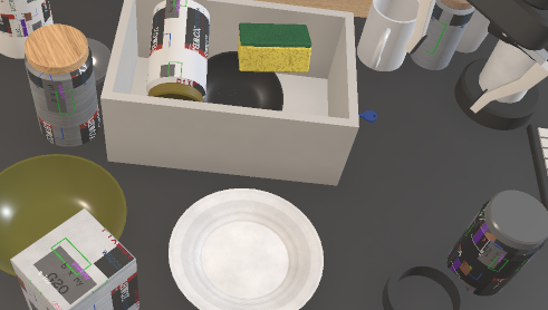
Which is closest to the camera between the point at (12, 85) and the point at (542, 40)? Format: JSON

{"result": "point at (542, 40)"}

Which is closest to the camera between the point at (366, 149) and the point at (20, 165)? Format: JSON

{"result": "point at (20, 165)"}

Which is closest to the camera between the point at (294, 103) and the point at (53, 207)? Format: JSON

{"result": "point at (53, 207)"}

